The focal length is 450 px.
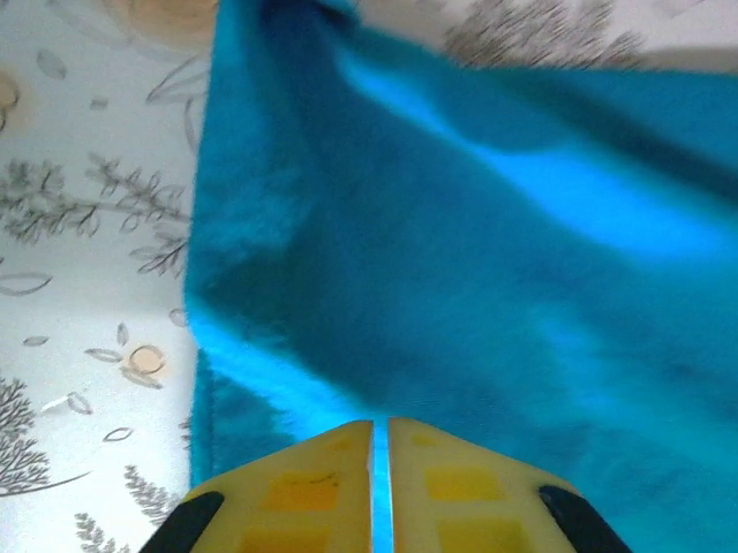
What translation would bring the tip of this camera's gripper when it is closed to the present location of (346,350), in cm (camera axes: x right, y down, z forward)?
(-0.8, -1.6, 2.0)

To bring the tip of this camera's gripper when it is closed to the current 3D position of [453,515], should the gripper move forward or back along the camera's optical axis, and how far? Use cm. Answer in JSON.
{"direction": "back", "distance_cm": 3.5}

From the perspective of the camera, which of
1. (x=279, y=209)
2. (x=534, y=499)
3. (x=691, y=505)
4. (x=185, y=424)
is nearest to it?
(x=534, y=499)

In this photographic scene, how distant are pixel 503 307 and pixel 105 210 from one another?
0.103 meters

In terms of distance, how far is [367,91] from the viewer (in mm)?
104

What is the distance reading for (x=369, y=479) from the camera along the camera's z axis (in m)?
0.067

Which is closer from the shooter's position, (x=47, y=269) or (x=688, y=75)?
(x=47, y=269)

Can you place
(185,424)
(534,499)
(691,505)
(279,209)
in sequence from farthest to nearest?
(691,505) > (185,424) > (279,209) > (534,499)

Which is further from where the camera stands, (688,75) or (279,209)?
(688,75)

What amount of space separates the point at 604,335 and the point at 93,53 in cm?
15.0

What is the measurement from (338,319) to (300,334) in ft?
0.035

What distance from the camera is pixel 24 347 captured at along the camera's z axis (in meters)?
0.104

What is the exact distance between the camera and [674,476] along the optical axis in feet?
0.511

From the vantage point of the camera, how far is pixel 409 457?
0.240 ft

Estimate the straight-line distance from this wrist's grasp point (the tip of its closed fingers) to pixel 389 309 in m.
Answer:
0.036

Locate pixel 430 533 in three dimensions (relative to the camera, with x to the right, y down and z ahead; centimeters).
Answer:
(0.7, 3.2, 5.5)

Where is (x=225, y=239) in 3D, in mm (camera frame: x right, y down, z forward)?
(-31, -8, 95)

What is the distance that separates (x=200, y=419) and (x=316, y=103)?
84mm

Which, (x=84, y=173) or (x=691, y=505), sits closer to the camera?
(x=84, y=173)

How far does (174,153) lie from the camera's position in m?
0.102

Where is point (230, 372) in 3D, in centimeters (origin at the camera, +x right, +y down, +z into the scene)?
(-3.5, 2.3, 10.9)

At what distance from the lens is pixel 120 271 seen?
105 millimetres

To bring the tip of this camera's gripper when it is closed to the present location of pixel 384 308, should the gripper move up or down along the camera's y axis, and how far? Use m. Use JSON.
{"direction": "up", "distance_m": 0.026}

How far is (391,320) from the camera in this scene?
0.389 feet

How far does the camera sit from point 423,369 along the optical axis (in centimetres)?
12.4

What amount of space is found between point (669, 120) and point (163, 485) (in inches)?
6.71

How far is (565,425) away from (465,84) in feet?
0.347
